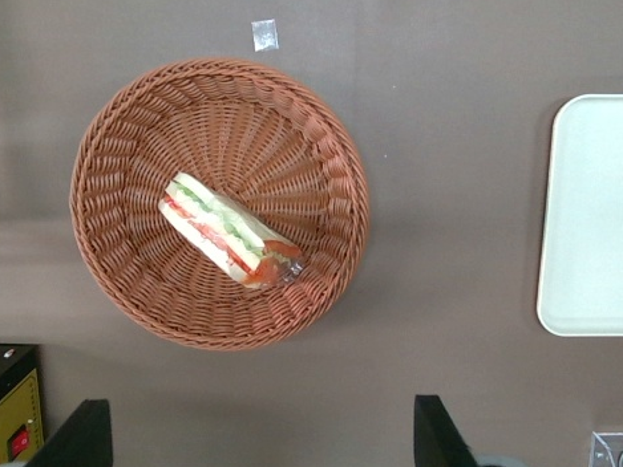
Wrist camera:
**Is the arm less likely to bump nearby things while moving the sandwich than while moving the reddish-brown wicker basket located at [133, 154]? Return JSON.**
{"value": "yes"}

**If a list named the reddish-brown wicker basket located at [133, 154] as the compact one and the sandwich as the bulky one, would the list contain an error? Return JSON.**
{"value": "yes"}

